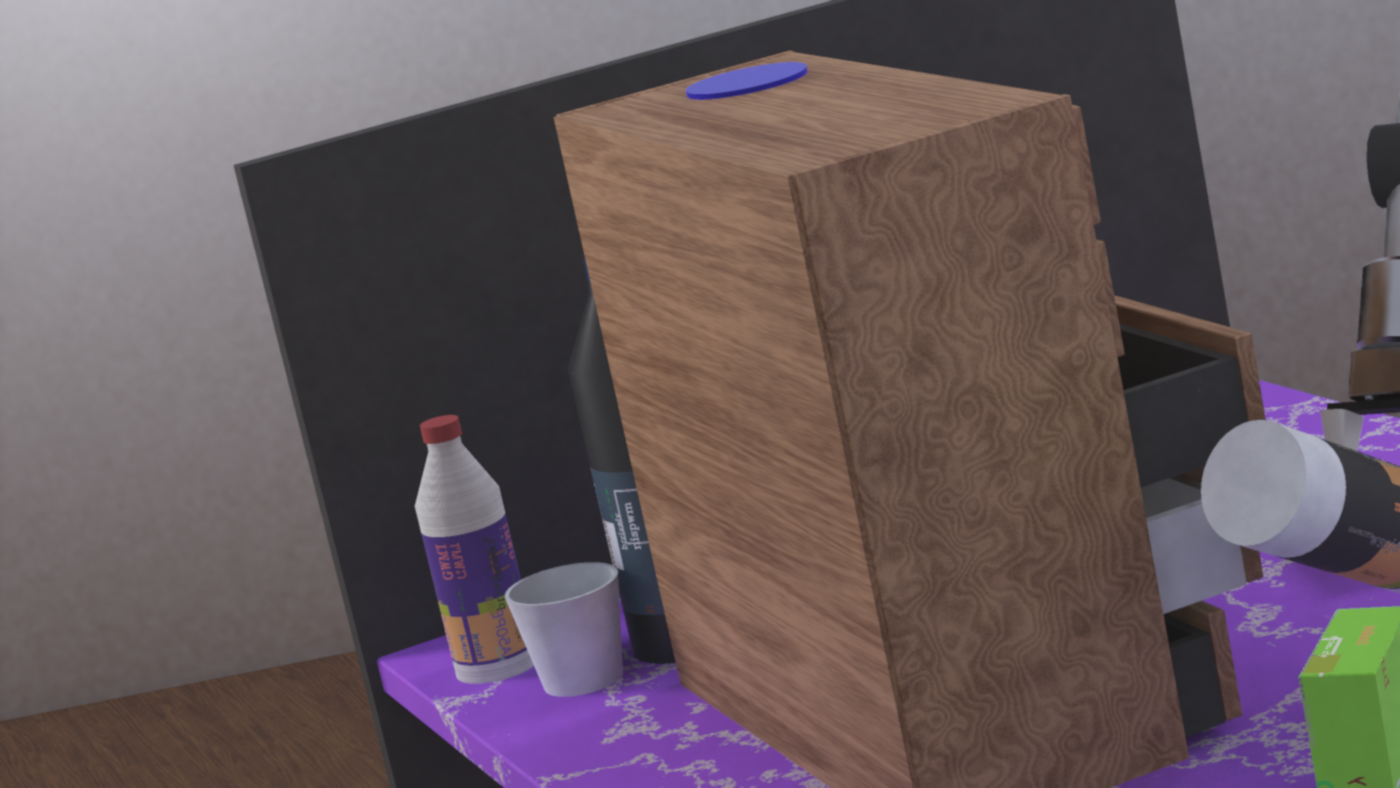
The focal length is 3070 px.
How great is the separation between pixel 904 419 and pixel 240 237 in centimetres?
342.6

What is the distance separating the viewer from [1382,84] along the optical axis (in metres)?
5.065

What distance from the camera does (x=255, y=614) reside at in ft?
17.431

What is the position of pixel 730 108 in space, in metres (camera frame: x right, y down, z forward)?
(0.020, -0.191, 2.054)

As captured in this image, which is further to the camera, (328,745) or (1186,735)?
(328,745)

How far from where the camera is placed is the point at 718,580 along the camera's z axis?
83.79 inches

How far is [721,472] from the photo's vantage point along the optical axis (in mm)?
2056

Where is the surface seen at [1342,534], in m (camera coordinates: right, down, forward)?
(0.383, 0.084, 1.829)

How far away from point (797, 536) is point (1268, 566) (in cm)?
47.4

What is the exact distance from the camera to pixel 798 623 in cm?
200.0

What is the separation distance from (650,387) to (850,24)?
0.544 meters

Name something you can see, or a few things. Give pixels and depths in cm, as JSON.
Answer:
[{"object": "bottle", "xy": [469, 557], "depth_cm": 234.8}]

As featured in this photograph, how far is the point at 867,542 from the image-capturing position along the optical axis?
72.90 inches

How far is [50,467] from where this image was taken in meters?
5.245

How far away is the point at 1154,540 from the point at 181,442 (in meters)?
3.496

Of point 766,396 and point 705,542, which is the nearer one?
point 766,396

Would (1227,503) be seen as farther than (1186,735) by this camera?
No

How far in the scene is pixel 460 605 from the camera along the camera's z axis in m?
2.361
